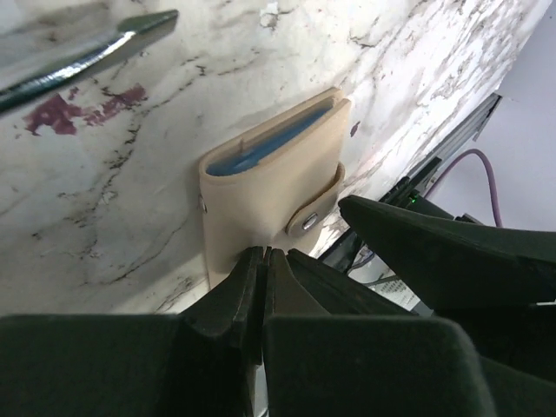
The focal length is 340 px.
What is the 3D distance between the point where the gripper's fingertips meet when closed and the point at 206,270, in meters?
0.03

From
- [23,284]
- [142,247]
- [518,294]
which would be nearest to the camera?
[23,284]

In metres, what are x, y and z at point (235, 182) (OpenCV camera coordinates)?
(-0.015, -0.010, 0.110)

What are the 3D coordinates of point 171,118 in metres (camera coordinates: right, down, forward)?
(-0.029, -0.025, 0.090)

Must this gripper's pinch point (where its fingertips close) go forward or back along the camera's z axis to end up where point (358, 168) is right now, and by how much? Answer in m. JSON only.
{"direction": "forward", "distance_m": 0.088}

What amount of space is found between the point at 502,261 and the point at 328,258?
211mm

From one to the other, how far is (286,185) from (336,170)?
0.152ft

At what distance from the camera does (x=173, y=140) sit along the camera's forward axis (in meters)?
0.10

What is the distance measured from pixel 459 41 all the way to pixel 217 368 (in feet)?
0.90

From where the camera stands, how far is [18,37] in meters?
0.06

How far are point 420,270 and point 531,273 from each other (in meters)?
0.05

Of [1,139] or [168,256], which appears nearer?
[1,139]

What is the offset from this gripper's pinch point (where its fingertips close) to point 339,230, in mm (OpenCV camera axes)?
(58, -3, 151)

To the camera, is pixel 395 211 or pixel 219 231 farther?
pixel 395 211

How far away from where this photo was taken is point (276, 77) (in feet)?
0.37

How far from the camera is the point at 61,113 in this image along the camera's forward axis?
0.07 m

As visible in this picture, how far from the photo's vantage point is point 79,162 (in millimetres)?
78

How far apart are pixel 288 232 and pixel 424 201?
0.31 m

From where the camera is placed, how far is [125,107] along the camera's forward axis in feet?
0.26

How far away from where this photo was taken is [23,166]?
0.07m

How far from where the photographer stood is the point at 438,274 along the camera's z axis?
16.0 centimetres

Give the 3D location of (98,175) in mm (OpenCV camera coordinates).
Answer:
(-45, -9, 83)

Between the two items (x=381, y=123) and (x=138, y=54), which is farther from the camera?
(x=381, y=123)

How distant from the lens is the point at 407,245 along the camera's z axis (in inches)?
6.33

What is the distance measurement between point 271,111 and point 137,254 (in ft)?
0.22

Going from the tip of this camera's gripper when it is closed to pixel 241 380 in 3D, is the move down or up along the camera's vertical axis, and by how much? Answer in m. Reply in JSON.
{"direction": "down", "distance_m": 0.017}

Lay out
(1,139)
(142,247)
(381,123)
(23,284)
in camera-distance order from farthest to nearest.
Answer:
(381,123) → (142,247) → (23,284) → (1,139)
